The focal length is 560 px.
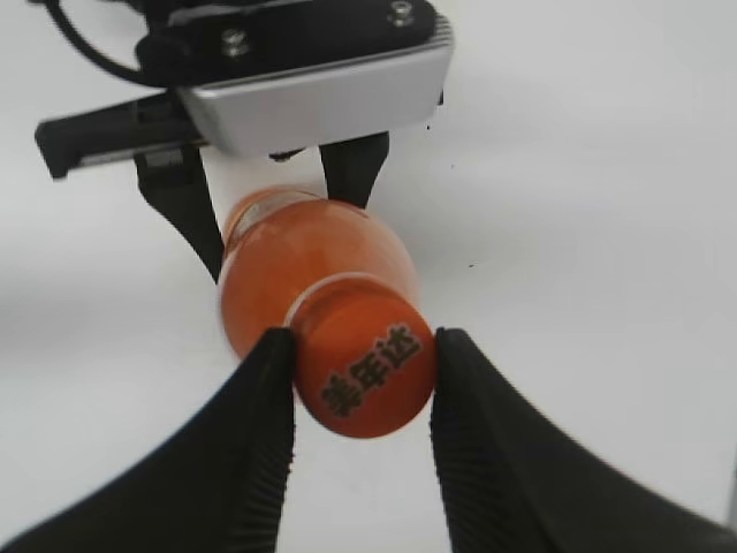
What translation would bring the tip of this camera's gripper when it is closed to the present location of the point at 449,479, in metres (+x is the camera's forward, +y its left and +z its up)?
(-0.019, -0.015, -0.015)

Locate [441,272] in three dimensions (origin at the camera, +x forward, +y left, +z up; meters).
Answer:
(0.377, -0.047, -0.012)

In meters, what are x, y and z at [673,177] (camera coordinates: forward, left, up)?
(0.415, -0.220, 0.056)

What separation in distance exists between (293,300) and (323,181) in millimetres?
211

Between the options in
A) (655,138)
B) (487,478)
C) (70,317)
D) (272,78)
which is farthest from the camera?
(655,138)

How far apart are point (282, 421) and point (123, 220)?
10.02 inches

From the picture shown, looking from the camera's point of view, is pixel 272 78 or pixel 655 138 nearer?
pixel 272 78

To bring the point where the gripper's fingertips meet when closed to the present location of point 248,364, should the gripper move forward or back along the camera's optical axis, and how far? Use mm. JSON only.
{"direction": "back", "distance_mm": 21}

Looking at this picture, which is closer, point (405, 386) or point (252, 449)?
point (252, 449)

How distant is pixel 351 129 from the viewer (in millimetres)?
161

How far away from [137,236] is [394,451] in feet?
0.710

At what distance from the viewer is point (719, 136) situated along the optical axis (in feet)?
1.374

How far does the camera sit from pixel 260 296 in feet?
0.479

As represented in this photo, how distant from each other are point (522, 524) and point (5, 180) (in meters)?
0.324

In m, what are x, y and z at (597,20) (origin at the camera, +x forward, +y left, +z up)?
(0.380, -0.151, 0.156)

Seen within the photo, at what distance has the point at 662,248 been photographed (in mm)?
422

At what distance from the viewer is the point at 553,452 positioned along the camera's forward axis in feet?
0.246

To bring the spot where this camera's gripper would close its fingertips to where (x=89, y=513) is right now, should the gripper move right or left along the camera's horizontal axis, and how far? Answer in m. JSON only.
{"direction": "left", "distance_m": 0.030}

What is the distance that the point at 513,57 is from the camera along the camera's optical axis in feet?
1.210

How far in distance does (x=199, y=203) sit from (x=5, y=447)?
0.676 feet

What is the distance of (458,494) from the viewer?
0.311 ft

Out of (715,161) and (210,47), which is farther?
(715,161)

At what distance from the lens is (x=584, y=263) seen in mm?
406

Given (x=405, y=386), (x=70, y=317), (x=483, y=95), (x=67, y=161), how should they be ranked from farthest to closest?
(x=483, y=95), (x=70, y=317), (x=67, y=161), (x=405, y=386)

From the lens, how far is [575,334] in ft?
1.354

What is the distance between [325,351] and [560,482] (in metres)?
0.055

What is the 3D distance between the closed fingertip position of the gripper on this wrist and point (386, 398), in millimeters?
10
